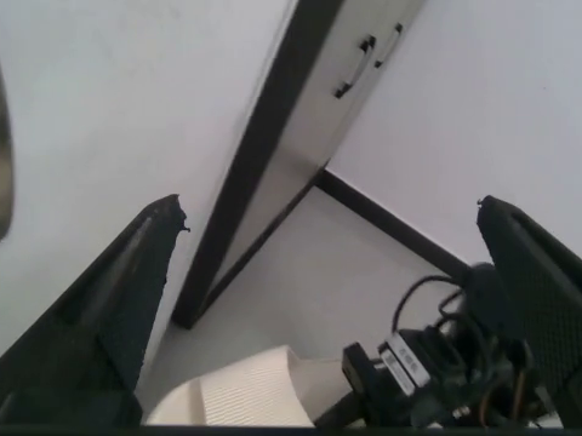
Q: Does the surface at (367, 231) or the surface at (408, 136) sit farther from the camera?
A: the surface at (367, 231)
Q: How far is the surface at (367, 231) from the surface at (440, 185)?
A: 298 millimetres
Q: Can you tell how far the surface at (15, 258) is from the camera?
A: 169 millimetres
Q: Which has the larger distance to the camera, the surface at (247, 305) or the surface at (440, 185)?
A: the surface at (440, 185)
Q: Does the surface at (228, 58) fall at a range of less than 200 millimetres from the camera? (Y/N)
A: N
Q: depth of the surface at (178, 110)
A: 248 millimetres
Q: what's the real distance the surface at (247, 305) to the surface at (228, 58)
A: 712 millimetres
